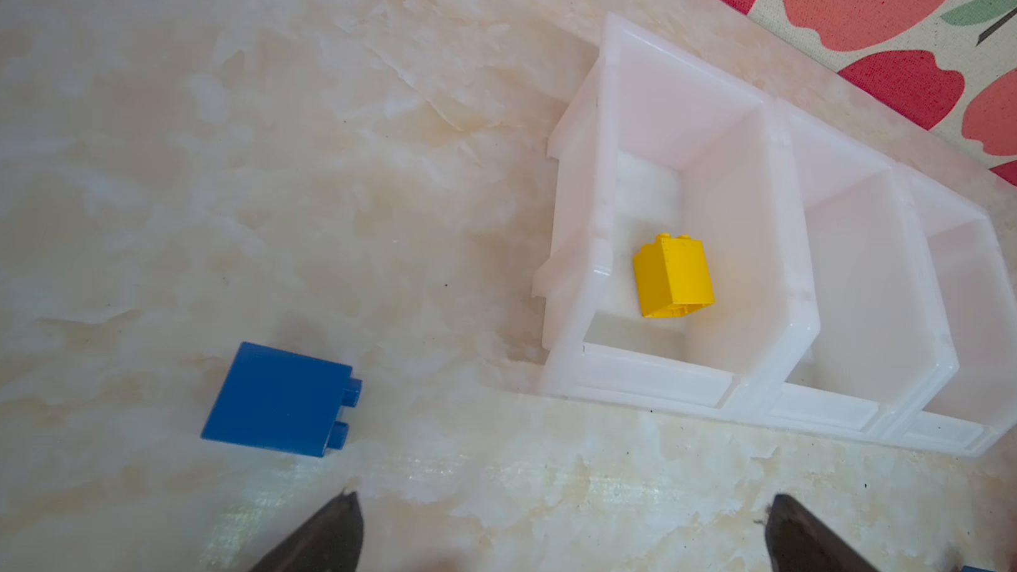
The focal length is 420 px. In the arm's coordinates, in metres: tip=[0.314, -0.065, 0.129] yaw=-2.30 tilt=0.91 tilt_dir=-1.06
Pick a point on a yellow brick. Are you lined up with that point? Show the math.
Yellow brick: at (673, 277)
Spot straight below the gripper: (458, 485)
Gap right in the picture ≈ 0.110 m
Gap up in the picture ≈ 0.101 m
Picture right, in the arm's axes = (cos(yaw), sin(yaw)) = (cos(-2.30), sin(-2.30)) = (-0.666, -0.746)
Picture up, in the arm's axes = (-sin(yaw), cos(yaw)) = (0.746, -0.666)
Move = gap right × picture right + gap up × picture up = 0.110 × (-0.666, -0.746) + 0.101 × (0.746, -0.666) = (0.002, -0.149) m
Target = tip + move = (0.314, -0.065) + (0.002, -0.149) = (0.316, -0.214) m
Distance to move = √(0.002² + (-0.149)²) = 0.149 m
Lined up (within 0.02 m)? 0.149 ≥ 0.02, so no
